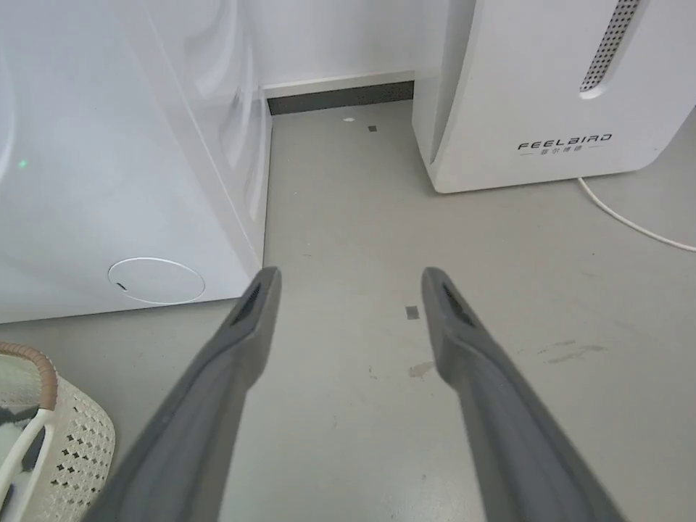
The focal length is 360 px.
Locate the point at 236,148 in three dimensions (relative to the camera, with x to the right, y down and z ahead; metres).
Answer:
(-0.152, -0.153, 0.482)

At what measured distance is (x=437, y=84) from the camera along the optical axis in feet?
1.642

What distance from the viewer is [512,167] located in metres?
0.579

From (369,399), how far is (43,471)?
32.3 cm

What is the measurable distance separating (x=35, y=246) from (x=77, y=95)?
0.215m

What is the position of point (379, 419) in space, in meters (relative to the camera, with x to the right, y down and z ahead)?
(0.037, 0.189, 0.429)

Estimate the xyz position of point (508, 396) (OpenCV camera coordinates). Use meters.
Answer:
(0.032, 0.027, 0.071)

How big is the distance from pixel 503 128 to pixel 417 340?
1.064ft

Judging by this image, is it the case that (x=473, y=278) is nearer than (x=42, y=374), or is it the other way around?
(x=42, y=374)

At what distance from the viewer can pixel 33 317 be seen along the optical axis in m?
0.504

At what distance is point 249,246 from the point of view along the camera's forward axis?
477 millimetres

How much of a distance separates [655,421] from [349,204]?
0.515m

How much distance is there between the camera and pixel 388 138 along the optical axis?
2.476 feet

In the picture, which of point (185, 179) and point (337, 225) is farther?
point (337, 225)

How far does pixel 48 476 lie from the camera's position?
29.4 centimetres

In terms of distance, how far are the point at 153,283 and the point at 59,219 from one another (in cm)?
13.3

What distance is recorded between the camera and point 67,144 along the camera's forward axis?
0.931 feet

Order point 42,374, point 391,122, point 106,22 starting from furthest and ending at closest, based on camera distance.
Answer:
1. point 391,122
2. point 42,374
3. point 106,22

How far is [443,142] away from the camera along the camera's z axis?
54.1 centimetres

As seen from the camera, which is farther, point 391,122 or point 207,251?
point 391,122

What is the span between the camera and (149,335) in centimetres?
51.1

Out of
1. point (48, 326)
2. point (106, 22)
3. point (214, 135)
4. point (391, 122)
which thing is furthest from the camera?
point (391, 122)

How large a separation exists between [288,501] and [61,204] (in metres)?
0.383
